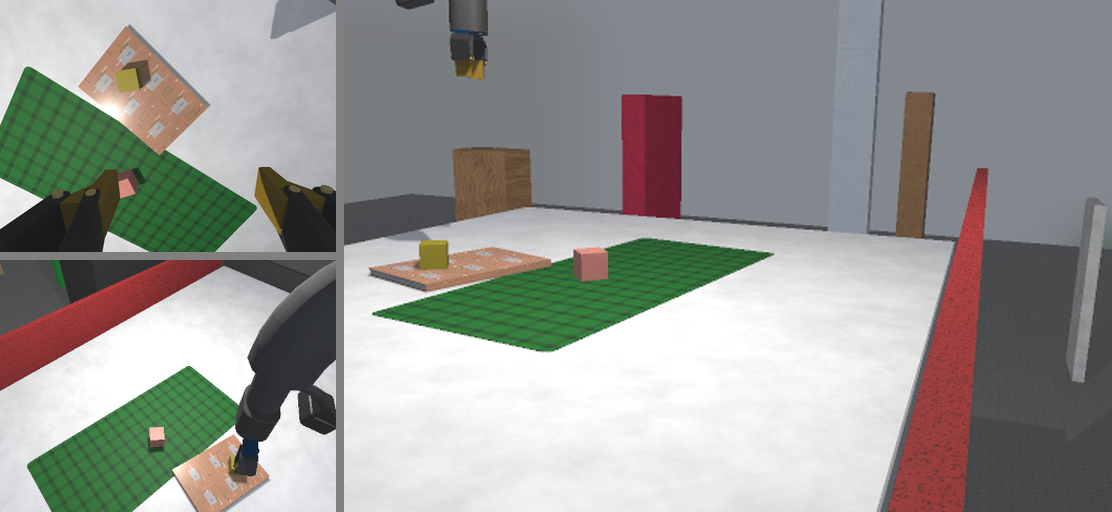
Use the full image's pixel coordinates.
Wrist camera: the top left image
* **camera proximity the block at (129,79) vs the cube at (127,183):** The block.
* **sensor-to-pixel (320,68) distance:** 355 mm.
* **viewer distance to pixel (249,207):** 454 mm.
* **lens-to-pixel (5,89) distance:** 381 mm.
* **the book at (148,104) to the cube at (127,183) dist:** 170 mm.
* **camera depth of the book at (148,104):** 372 mm.
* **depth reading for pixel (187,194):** 446 mm.
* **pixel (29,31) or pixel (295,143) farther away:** Pixel (295,143).
